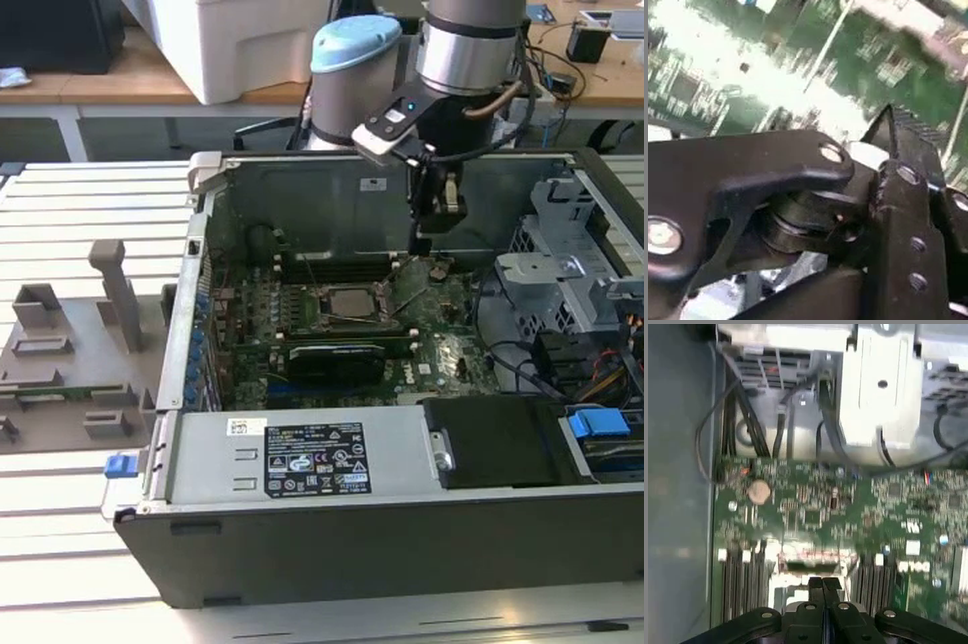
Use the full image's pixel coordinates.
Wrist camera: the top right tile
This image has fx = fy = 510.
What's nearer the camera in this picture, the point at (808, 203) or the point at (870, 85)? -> the point at (808, 203)
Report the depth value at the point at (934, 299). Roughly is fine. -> about 0.08m
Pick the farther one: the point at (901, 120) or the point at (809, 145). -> the point at (901, 120)
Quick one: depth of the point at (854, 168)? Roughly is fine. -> about 0.13m
